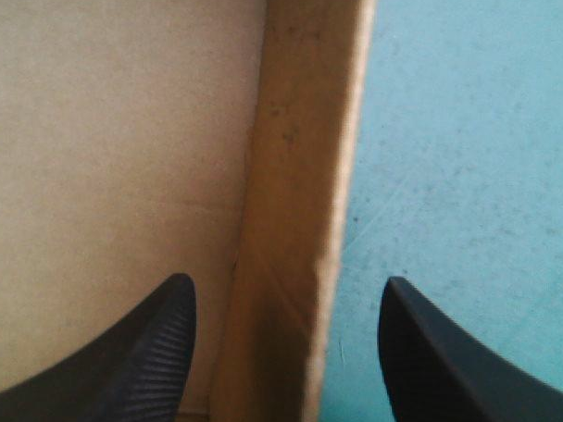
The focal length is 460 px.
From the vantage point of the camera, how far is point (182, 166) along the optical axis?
0.586ft

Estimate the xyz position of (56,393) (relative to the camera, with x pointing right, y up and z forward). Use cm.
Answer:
(-3.3, -2.7, 6.9)

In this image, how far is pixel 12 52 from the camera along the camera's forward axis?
0.17m

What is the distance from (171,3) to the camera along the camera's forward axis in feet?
0.56

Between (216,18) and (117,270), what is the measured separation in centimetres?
10.5

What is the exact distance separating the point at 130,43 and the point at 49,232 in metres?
0.08

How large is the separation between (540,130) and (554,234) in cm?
4.5

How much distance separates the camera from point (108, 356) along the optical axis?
0.08 meters

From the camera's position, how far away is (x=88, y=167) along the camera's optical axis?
0.17 meters

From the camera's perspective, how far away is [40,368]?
18.2cm

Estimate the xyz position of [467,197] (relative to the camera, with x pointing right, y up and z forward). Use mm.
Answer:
(78, 6, 193)

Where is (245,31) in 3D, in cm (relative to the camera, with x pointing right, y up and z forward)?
(-1.4, 7.0, 17.4)

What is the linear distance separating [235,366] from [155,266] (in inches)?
2.01

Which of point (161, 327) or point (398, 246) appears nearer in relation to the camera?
point (161, 327)

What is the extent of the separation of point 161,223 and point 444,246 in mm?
117

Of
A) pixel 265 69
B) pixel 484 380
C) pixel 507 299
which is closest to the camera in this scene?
pixel 484 380

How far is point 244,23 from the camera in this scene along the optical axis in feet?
0.57

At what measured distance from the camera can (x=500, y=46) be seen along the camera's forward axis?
0.19 meters

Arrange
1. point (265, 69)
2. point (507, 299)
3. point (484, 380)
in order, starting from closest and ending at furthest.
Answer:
point (484, 380) < point (265, 69) < point (507, 299)

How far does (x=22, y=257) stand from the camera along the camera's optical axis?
0.576 ft

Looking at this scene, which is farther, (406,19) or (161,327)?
(406,19)

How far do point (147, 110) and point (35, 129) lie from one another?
0.04 metres

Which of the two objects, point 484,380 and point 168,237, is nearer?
point 484,380
